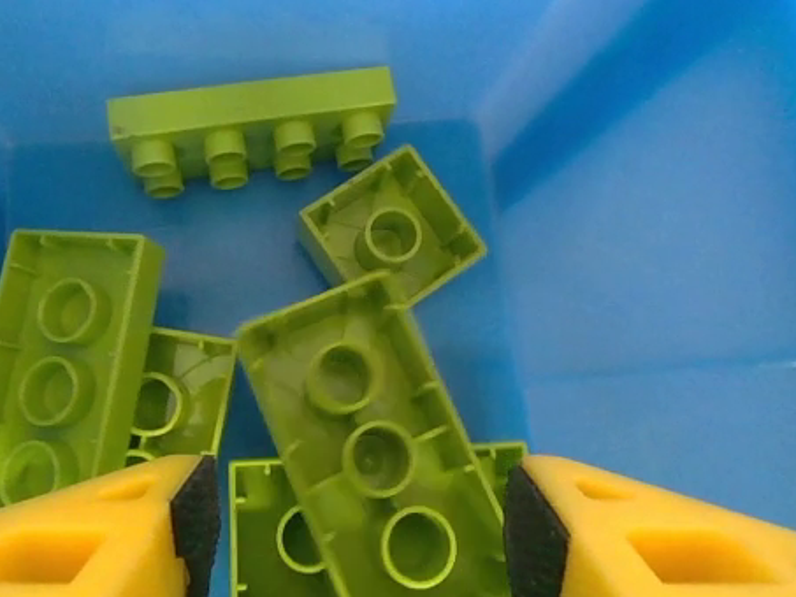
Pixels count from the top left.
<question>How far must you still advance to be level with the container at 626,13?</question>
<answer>5.9 cm.</answer>
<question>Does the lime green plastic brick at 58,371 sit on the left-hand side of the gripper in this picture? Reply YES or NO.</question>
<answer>YES.</answer>
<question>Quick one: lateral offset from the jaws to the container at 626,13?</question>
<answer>4.7 cm right.</answer>
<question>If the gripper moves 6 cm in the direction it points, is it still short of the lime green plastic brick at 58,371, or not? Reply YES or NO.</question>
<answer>NO.</answer>
